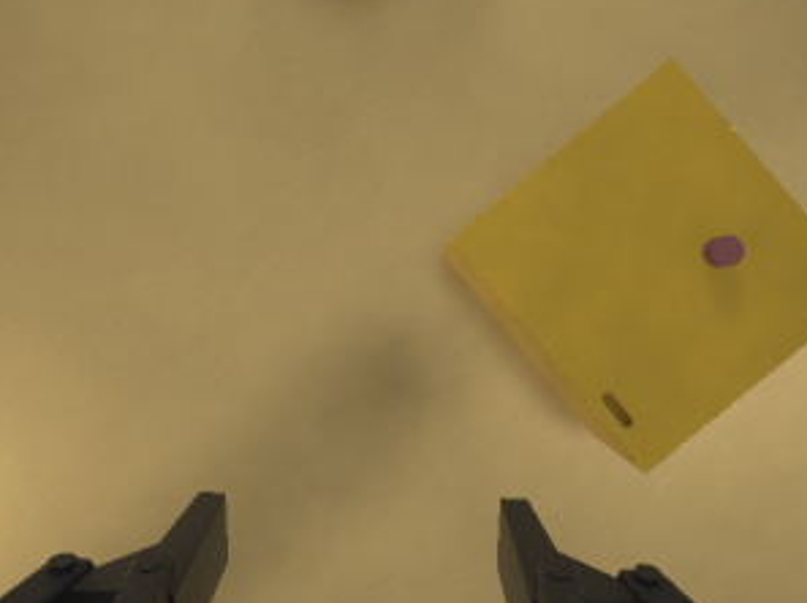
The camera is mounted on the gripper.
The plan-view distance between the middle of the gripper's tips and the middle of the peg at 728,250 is 0.151 m.
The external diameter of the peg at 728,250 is 0.012 m.
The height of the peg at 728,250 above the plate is 0.009 m.
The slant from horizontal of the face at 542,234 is 0°.
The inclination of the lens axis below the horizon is 89°.
